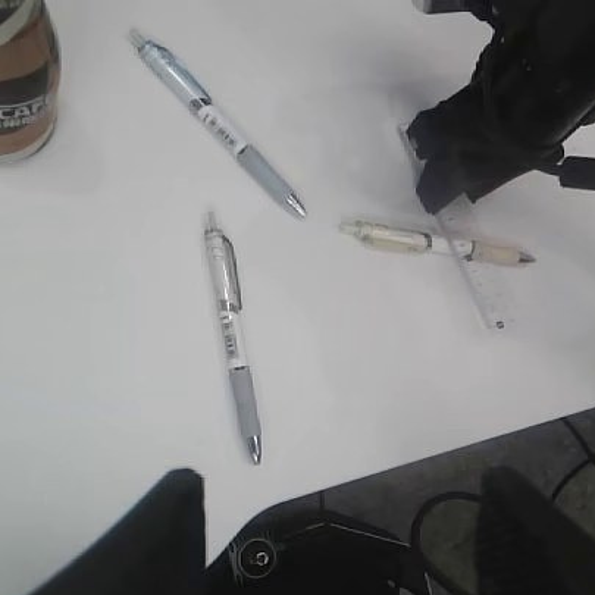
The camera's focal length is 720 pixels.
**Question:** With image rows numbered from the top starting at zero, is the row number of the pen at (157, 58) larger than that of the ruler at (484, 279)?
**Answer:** no

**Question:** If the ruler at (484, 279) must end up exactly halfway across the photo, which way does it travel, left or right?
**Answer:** left

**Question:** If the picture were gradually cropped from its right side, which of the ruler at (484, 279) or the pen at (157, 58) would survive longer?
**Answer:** the pen

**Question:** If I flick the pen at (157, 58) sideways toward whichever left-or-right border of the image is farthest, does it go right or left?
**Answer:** right

